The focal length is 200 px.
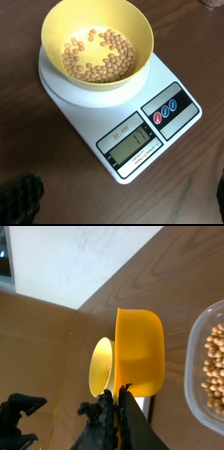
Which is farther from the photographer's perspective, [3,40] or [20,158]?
[3,40]

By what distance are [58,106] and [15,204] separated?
0.181 meters

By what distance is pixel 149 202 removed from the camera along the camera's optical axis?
243mm

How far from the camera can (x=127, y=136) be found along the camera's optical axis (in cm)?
24.9

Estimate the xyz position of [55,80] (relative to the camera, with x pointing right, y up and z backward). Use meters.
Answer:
(-0.068, 0.038, -0.252)

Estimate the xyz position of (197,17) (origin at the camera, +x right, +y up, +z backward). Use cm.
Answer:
(15.3, 16.9, -34.7)

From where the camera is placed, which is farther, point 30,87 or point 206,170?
point 30,87

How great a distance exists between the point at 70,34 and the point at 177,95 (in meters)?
0.160

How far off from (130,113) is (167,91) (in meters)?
0.062

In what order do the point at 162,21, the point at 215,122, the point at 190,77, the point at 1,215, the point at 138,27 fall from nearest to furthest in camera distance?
the point at 1,215 → the point at 138,27 → the point at 215,122 → the point at 190,77 → the point at 162,21

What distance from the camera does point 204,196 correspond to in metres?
0.247

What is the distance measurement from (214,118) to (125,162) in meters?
0.150

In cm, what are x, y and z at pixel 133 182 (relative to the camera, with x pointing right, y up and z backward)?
(2.7, -8.8, -25.0)

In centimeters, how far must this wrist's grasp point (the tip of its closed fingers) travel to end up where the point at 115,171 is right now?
14.7

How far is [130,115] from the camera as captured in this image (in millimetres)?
256

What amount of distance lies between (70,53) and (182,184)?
0.219 metres

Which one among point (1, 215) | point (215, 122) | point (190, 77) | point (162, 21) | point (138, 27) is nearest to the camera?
point (1, 215)

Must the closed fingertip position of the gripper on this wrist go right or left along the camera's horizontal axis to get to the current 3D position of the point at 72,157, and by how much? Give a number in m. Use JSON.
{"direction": "left", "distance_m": 0.057}

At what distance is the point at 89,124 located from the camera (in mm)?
249

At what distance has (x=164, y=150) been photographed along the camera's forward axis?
0.869 feet

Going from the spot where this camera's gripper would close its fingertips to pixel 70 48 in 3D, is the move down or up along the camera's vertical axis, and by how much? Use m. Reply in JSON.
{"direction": "up", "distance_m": 0.114}

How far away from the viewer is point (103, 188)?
247mm

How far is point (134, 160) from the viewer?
9.56 inches

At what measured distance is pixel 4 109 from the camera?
273mm

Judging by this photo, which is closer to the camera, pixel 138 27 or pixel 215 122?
pixel 138 27

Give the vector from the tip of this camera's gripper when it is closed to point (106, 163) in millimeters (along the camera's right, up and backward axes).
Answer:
(-15, -26, -144)

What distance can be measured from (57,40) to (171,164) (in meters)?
0.209
